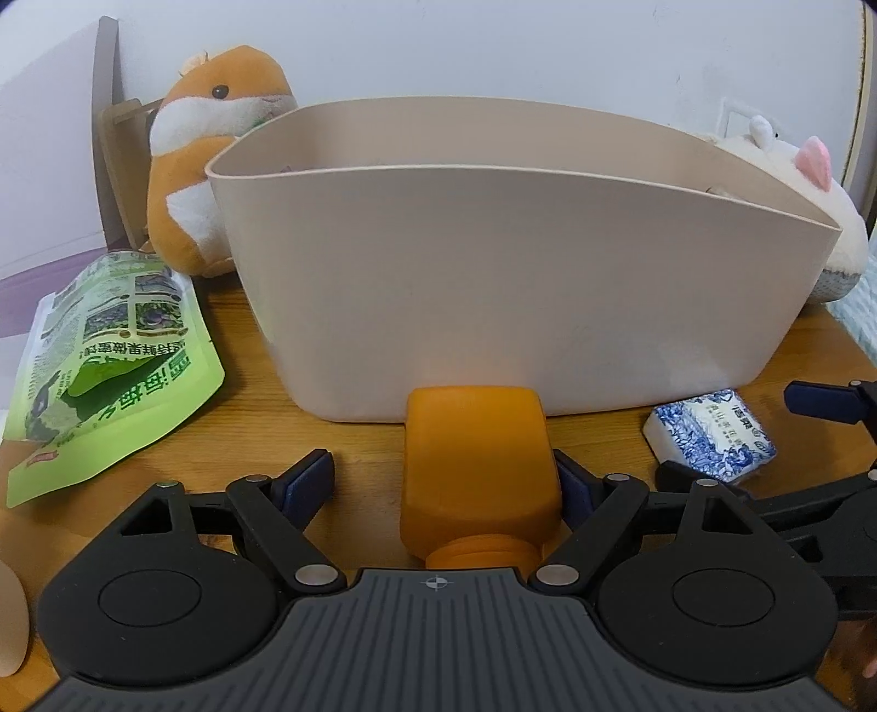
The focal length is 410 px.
I'm about to grab the orange bottle at (479, 471). How wide is it, in inches? Digits only. 1.9
Which is further off, the tabletop at (263, 394) or the bin at (493, 263)? tabletop
Between the orange bottle at (479, 471) and the green pouch at (109, 372), which is nearer the lens? orange bottle
